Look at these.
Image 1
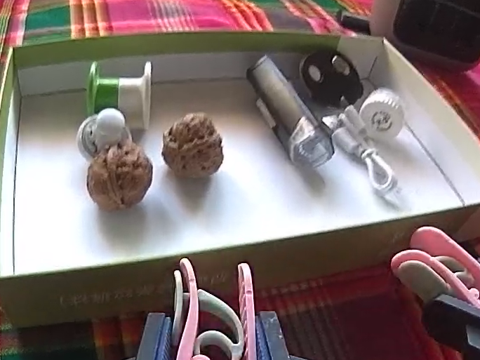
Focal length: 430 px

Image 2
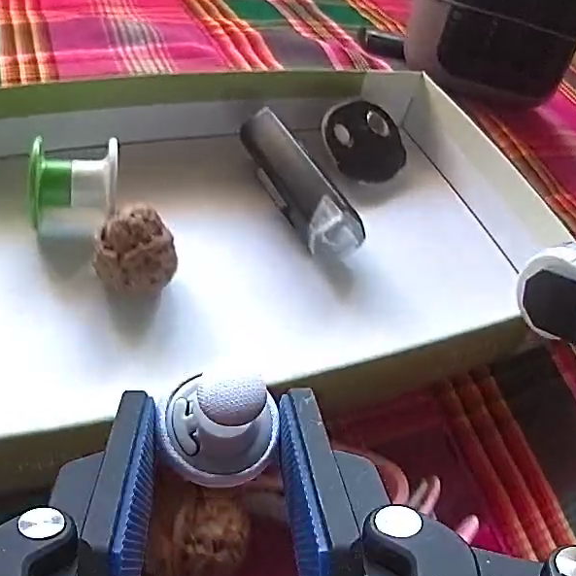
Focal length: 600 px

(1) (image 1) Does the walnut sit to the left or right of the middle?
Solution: left
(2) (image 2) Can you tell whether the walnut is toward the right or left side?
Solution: left
